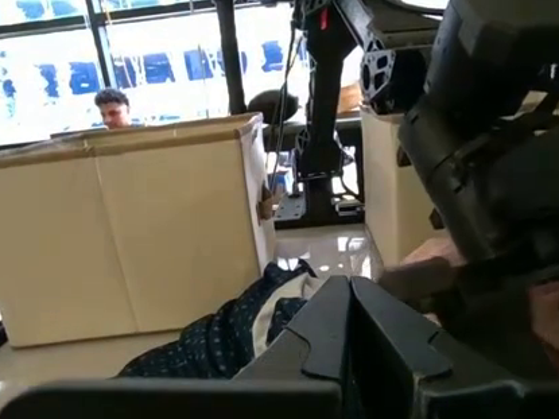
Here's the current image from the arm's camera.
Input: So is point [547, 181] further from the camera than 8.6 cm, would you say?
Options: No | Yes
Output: Yes
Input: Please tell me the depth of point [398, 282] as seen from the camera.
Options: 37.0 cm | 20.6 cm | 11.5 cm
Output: 20.6 cm
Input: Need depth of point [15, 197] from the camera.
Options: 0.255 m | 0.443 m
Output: 0.443 m
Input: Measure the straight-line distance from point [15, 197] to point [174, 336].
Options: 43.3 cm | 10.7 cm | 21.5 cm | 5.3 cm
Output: 21.5 cm
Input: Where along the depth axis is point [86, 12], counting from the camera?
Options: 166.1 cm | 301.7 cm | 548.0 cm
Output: 301.7 cm
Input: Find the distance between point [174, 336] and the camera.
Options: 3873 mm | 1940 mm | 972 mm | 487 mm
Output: 487 mm
